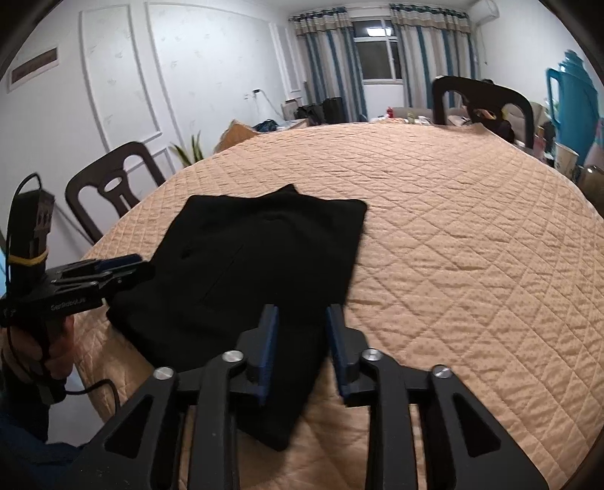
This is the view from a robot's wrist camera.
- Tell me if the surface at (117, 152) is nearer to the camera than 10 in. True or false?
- False
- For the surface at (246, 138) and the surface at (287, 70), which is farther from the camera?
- The surface at (287, 70)
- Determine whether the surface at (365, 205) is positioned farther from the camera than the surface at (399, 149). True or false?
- False
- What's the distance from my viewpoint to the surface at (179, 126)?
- Around 59.1 in
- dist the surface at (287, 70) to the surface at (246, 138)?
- Around 135.4 in
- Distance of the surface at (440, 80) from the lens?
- Around 18.2 in
